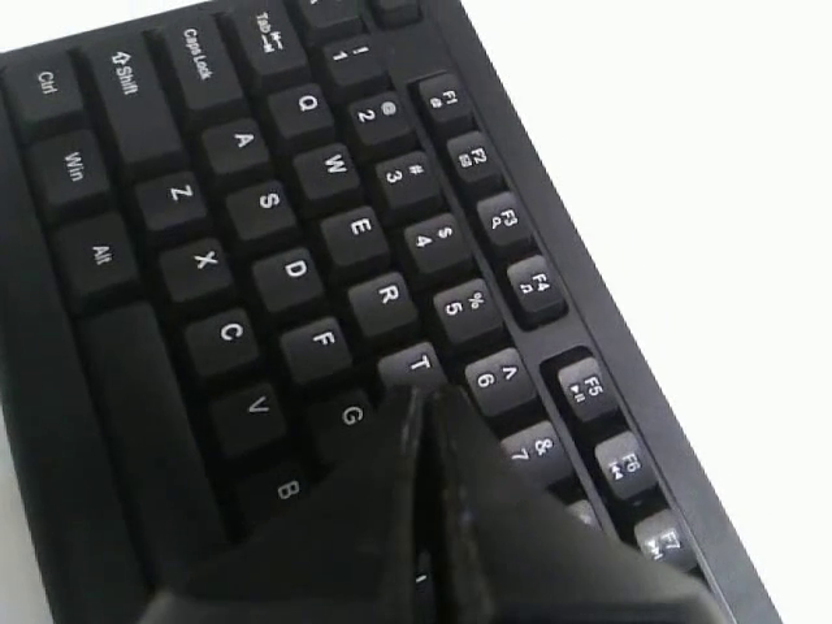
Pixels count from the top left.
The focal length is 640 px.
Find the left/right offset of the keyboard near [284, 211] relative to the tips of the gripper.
left by 3.4 centimetres

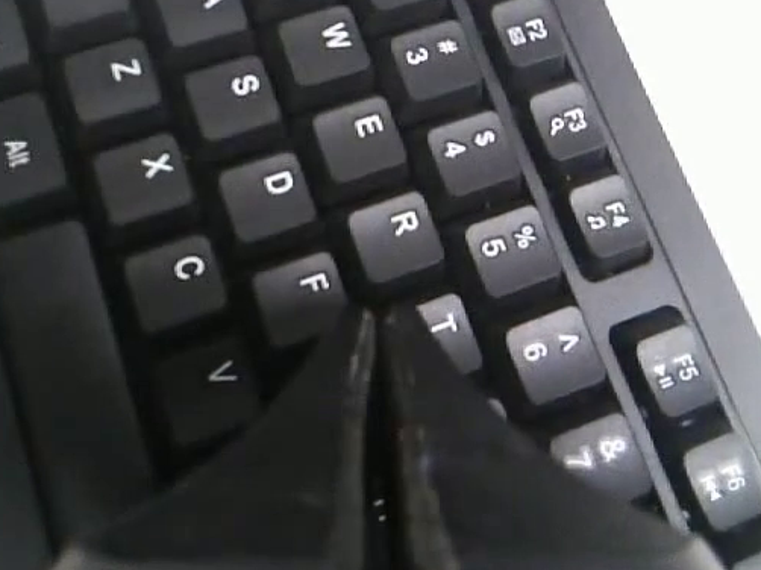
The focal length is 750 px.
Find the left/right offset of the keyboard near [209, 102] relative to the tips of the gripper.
left by 2.9 centimetres

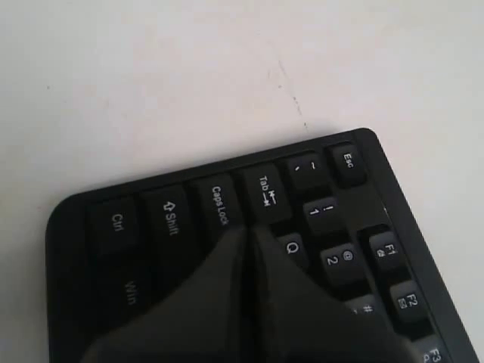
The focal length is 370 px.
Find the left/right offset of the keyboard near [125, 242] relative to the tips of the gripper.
left by 4.3 centimetres

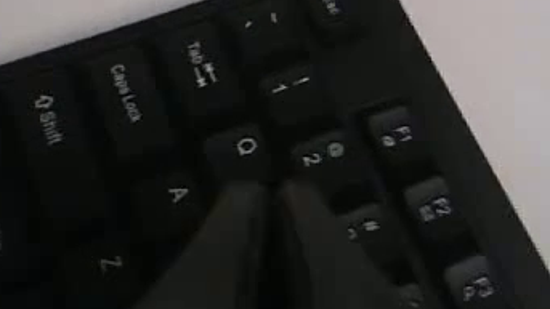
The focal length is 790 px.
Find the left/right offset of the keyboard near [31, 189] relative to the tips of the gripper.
left by 5.2 centimetres

